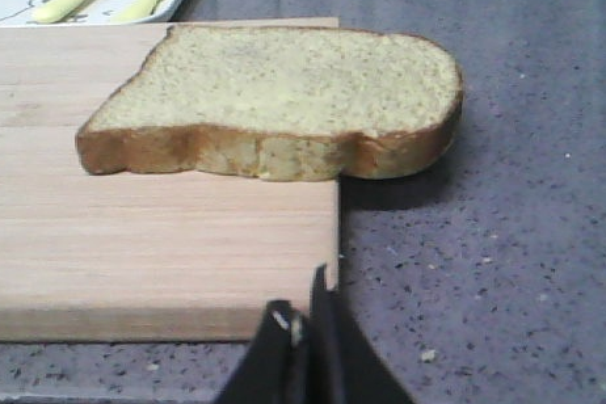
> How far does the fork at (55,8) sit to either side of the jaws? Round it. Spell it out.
Seventeen centimetres to the left.
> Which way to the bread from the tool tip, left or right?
Left.
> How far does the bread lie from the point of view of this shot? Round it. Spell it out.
Twenty-six centimetres.
